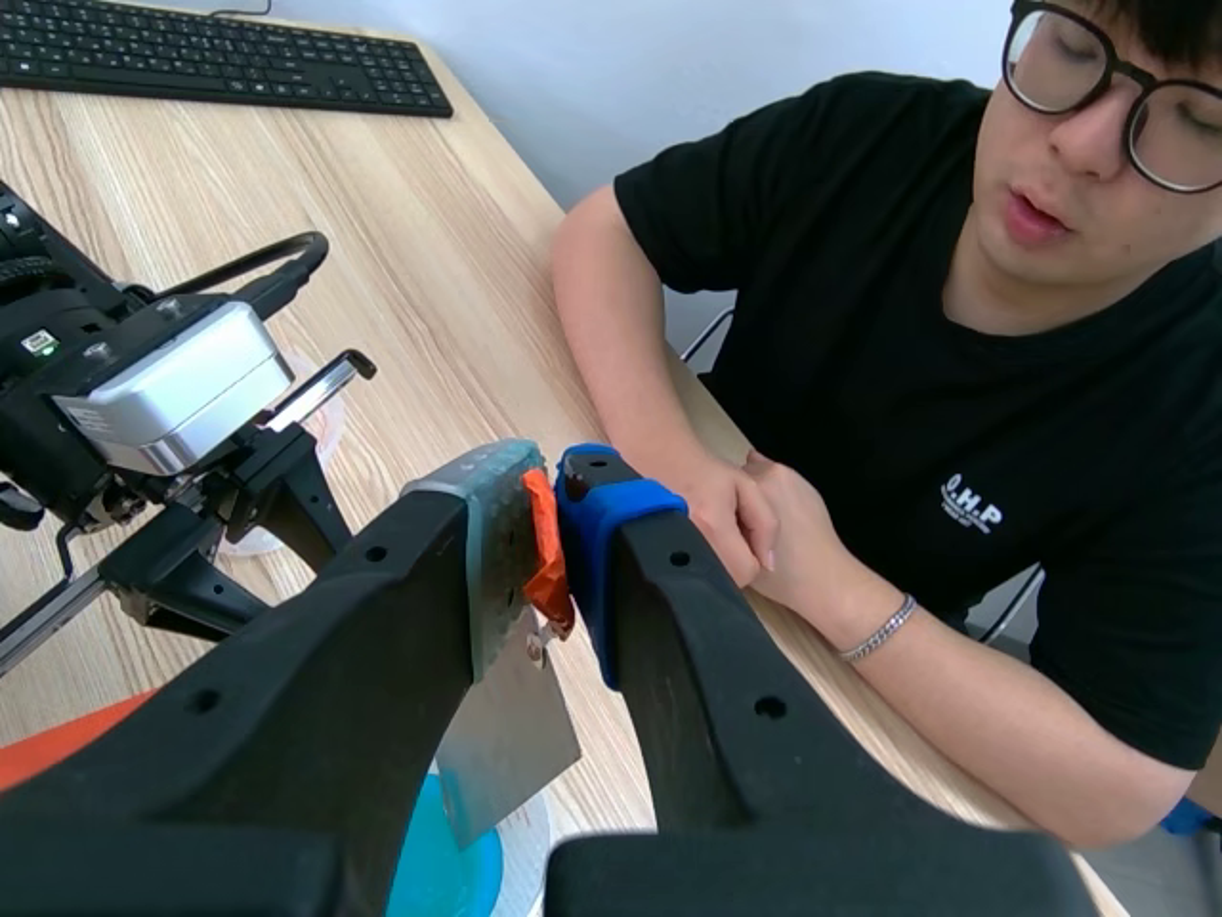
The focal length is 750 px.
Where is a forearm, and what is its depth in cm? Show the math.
Location: (608, 287)
Edge pixels: (567, 341), (662, 314)
Size in the image = sqrt((662 - 567)^2 + (341 - 314)^2) = 99 px
Physical size: about 8.0 cm
Depth = focal length * physical size / size in the image = 750 * 8.0 / 99 = 60.6 cm
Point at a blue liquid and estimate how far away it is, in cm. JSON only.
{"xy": [443, 879], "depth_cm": 33.9}
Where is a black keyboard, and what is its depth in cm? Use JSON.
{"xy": [69, 46], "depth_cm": 59.7}
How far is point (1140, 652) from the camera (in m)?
0.481
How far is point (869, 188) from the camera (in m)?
0.544
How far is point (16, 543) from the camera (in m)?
0.373
